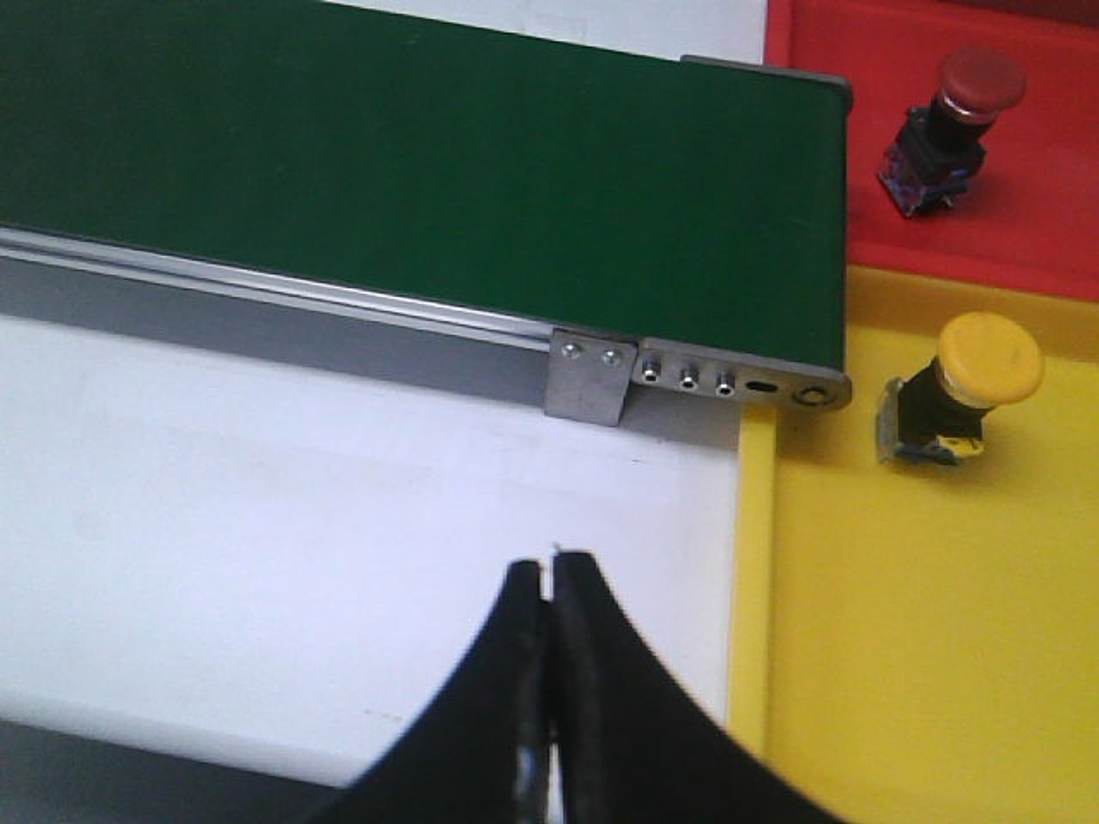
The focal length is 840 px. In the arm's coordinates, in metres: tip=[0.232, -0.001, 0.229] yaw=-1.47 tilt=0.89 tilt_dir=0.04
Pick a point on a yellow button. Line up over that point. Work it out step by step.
Yellow button: pixel (989, 359)
Where the gripper would land: (528, 788)
Gap right in the picture ≈ 0.168 m
Gap up in the picture ≈ 0.134 m
Picture right, in the arm's axes = (cos(yaw), sin(yaw)) = (cos(-1.47), sin(-1.47)) = (0.101, -0.995)
Picture up, in the arm's axes = (-sin(yaw), cos(yaw)) = (0.995, 0.101)
Move = gap right × picture right + gap up × picture up = 0.168 × (0.101, -0.995) + 0.134 × (0.995, 0.101) = (0.150, -0.154) m
Target = tip + move = (0.232, -0.001) + (0.150, -0.154) = (0.382, -0.155) m
Length of the move = √(0.150² + (-0.154)²) = 0.215 m
Lined up already (within 0.02 m)? 0.215 ≥ 0.02, so no
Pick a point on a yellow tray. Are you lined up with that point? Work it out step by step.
Yellow tray: pixel (914, 678)
Where the gripper would land: (528, 788)
Gap right in the picture ≈ 0.149 m
Gap up in the picture ≈ 0.036 m
Picture right, in the arm's axes = (cos(yaw), sin(yaw)) = (cos(-1.47), sin(-1.47)) = (0.101, -0.995)
Picture up, in the arm's axes = (-sin(yaw), cos(yaw)) = (0.995, 0.101)
Move = gap right × picture right + gap up × picture up = 0.149 × (0.101, -0.995) + 0.036 × (0.995, 0.101) = (0.051, -0.145) m
Target = tip + move = (0.232, -0.001) + (0.051, -0.145) = (0.283, -0.146) m
Length of the move = √(0.051² + (-0.145)²) = 0.154 m
Lined up (within 0.02 m)? 0.154 ≥ 0.02, so no
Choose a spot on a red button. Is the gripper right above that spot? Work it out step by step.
Red button: pixel (983, 81)
Where the gripper would land: (528, 788)
Gap right in the picture ≈ 0.201 m
Gap up in the picture ≈ 0.273 m
Picture right, in the arm's axes = (cos(yaw), sin(yaw)) = (cos(-1.47), sin(-1.47)) = (0.101, -0.995)
Picture up, in the arm's axes = (-sin(yaw), cos(yaw)) = (0.995, 0.101)
Move = gap right × picture right + gap up × picture up = 0.201 × (0.101, -0.995) + 0.273 × (0.995, 0.101) = (0.292, -0.172) m
Target = tip + move = (0.232, -0.001) + (0.292, -0.172) = (0.524, -0.173) m
Length of the move = √(0.292² + (-0.172)²) = 0.339 m
Lined up (within 0.02 m)? 0.339 ≥ 0.02, so no
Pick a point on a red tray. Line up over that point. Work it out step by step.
Red tray: pixel (1024, 227)
Where the gripper would land: (528, 788)
Gap right in the picture ≈ 0.256 m
Gap up in the picture ≈ 0.259 m
Picture right, in the arm's axes = (cos(yaw), sin(yaw)) = (cos(-1.47), sin(-1.47)) = (0.101, -0.995)
Picture up, in the arm's axes = (-sin(yaw), cos(yaw)) = (0.995, 0.101)
Move = gap right × picture right + gap up × picture up = 0.256 × (0.101, -0.995) + 0.259 × (0.995, 0.101) = (0.284, -0.229) m
Target = tip + move = (0.232, -0.001) + (0.284, -0.229) = (0.516, -0.230) m
Length of the move = √(0.284² + (-0.229)²) = 0.365 m
Lined up already (within 0.02 m)? 0.365 ≥ 0.02, so no
